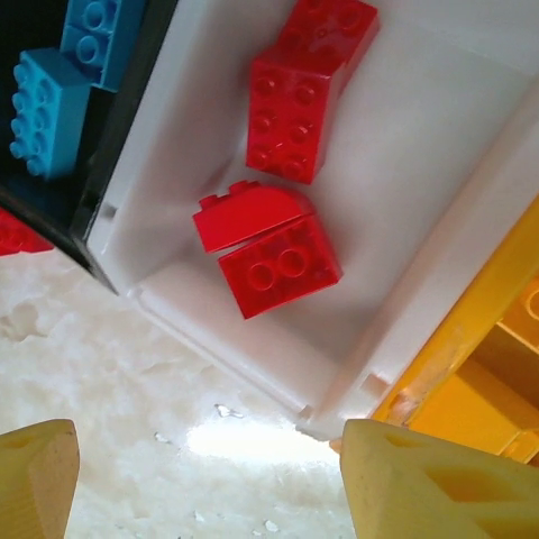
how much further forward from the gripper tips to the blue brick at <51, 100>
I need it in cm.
16.9cm
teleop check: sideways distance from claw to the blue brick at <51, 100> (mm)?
78mm left
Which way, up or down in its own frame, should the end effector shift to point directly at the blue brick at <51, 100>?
up
